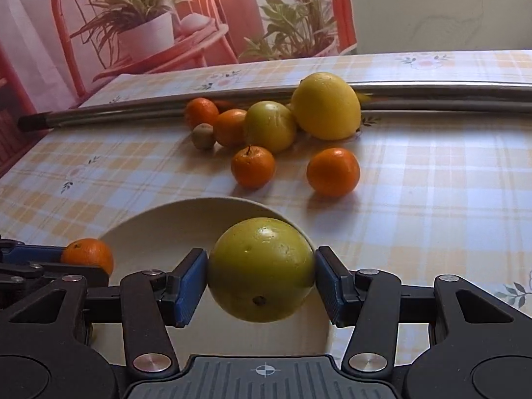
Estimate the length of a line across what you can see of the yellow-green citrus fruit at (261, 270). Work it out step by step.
Real size ≈ 4.0 cm
Edges: (261, 217), (261, 323)
Apparent size = 323 − 217 = 106 px
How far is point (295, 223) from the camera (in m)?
0.252
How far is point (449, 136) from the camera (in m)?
0.274
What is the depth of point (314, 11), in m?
1.051
